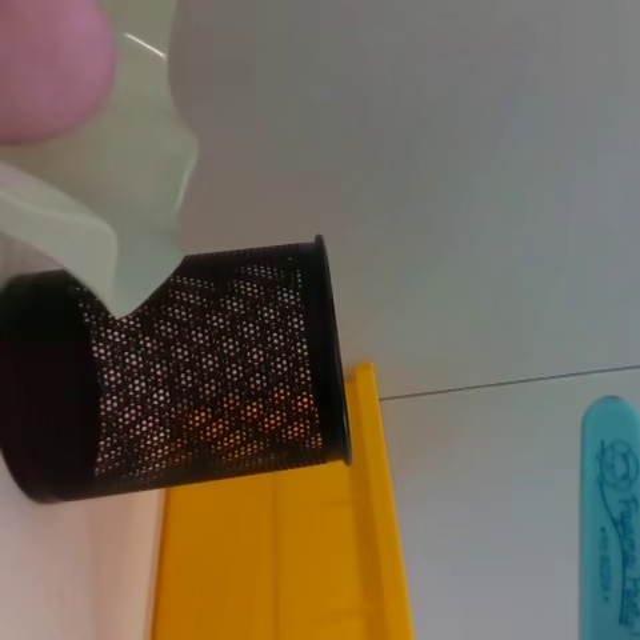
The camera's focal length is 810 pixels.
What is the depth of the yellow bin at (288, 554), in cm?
43.7
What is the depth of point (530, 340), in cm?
50.0
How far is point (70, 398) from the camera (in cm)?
24.7
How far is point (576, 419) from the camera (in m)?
0.56
